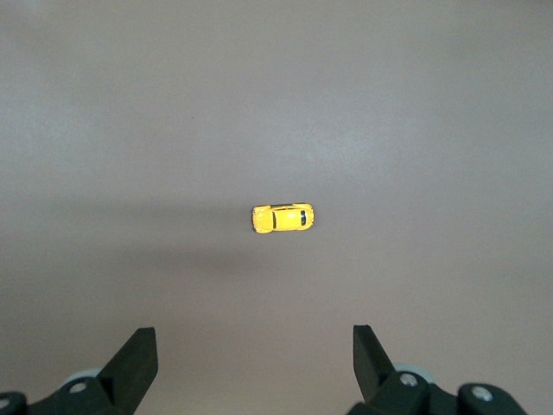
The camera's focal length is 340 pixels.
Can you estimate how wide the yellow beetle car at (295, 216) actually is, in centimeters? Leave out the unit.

4.5

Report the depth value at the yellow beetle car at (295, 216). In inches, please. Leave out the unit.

22.6

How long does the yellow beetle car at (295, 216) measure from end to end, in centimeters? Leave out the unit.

10.7

